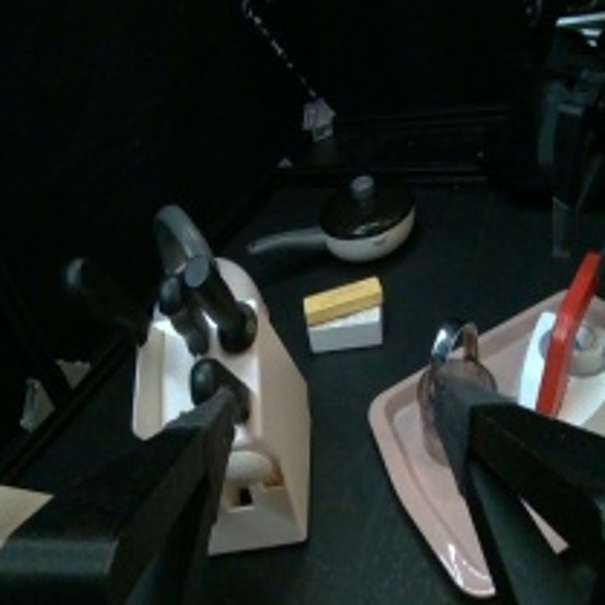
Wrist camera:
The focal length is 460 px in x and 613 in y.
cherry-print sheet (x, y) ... not in view
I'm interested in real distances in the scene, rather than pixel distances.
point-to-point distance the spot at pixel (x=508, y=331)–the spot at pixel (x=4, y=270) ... 53 cm
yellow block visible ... yes
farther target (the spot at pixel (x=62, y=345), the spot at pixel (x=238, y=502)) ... the spot at pixel (x=62, y=345)
